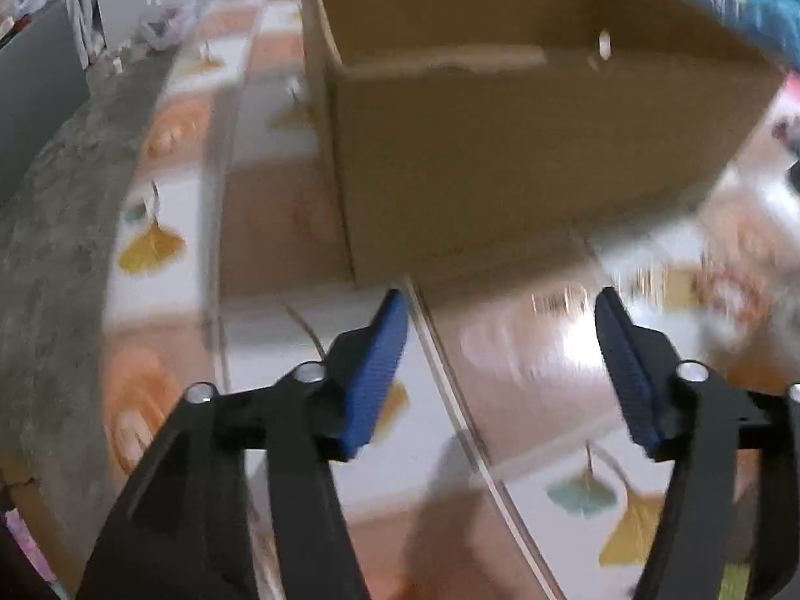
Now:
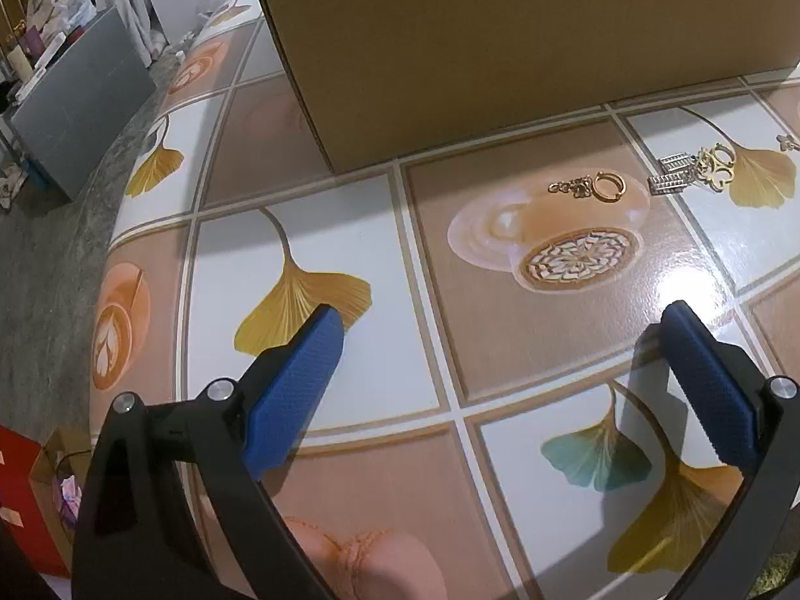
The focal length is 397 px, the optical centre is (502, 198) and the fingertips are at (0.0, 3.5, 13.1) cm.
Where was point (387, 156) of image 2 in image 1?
[401, 270]
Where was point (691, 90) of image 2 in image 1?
[635, 207]
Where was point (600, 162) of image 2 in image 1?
[567, 278]
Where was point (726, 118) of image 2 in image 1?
[661, 234]
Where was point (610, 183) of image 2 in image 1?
[576, 297]
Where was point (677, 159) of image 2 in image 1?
[624, 273]
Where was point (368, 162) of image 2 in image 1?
[385, 277]
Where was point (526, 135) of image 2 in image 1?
[510, 254]
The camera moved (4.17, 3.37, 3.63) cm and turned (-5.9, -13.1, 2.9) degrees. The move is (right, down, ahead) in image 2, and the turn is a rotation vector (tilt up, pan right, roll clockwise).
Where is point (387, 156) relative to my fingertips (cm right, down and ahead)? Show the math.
In image 1: (401, 270)
Lens distortion: small
Without the rotation = (401, 270) rotated by (5.9, 13.1, -2.9) degrees = (497, 229)
Disparity in x = 497 - 387 = 110 px
Pixels from centre = 497 - 502 = -5 px
Depth = (focal length × move right - pixels from centre × move ahead) / disparity = (397 × 4.17 - (-5) × 3.63) / 110 = (1655.49 - (-18.15)) / 110 = 1673.64 / 110 = 15.2 cm
Right of the camera ≈ -4.6 cm
Down from the camera ≈ -1.7 cm
From the fingertips = (right, down, depth) - fingertips = (-4.6, -1.7, 15.2) - (0.0, 3.5, 13.1) = (-4.6, -5.2, 2.1) cm
Would closing now pinch that exact spot? no
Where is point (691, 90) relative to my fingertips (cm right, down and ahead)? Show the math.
In image 1: (635, 207)
Lens distortion: too large to triangulate
Depth by eye ≈ 18.5 cm
Right of the camera ≈ 9.8 cm
Down from the camera ≈ -5.7 cm
From the fingertips = (right, down, depth) - fingertips = (9.8, -5.7, 18.5) - (0.0, 3.5, 13.1) = (9.8, -9.2, 5.4) cm
Would closing now pinch that exact spot? no
